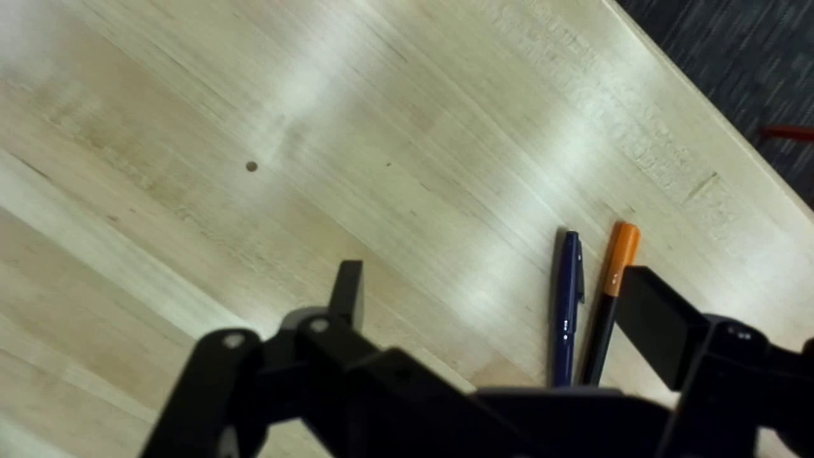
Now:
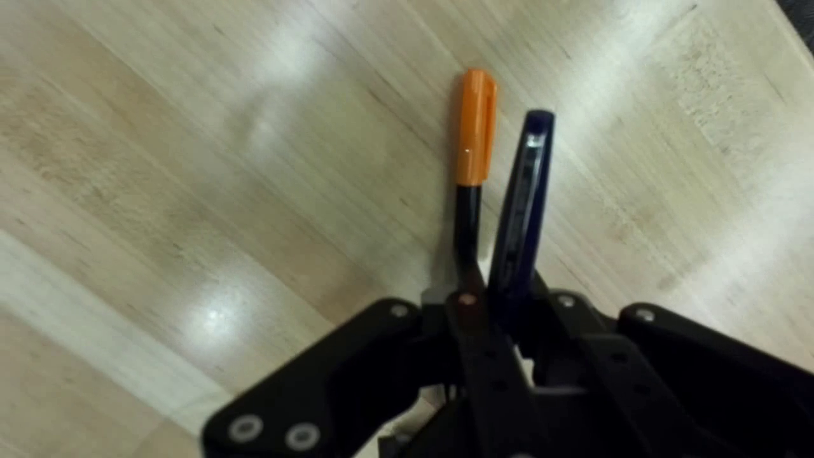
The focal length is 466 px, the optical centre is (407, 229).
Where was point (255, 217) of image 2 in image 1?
[434, 326]
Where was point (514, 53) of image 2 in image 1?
[601, 213]
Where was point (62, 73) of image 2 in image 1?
[320, 248]
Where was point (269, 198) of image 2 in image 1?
[443, 313]
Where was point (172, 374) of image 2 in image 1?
hidden
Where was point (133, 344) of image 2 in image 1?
hidden
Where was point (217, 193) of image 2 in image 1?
[411, 313]
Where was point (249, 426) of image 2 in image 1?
on the gripper
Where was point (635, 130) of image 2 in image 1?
[683, 254]
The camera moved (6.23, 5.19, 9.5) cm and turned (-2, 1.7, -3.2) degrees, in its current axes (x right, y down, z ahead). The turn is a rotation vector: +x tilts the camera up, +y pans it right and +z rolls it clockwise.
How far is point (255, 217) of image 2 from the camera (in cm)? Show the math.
In image 1: (434, 326)
Lens distortion: small
With the camera's turn undone = (434, 326) rotated by (2, -1.7, 3.2) degrees = (415, 310)
Disparity in x = 415 - 255 = 160 px
Pixels from centre = 415 - 407 = 8 px
Depth = (focal length × move right - pixels from centre × move ahead) / disparity = (466 × 6.23 - 8 × 9.5) / 160 = (2903.18 - 76) / 160 = 2827.18 / 160 = 17.7 cm
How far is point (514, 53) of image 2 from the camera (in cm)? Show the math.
In image 1: (601, 213)
Lens distortion: small
With the camera's turn undone = (601, 213) rotated by (2, -1.7, 3.2) degrees = (586, 207)
Disparity in y = 207 - 53 = 154 px
Pixels from centre = 207 - 229 = -22 px
Depth = (focal length × move down - pixels from centre × move ahead) / disparity = (466 × 5.19 - (-22) × 9.5) / 154 = (2418.54 - (-209)) / 154 = 2627.54 / 154 = 17.1 cm
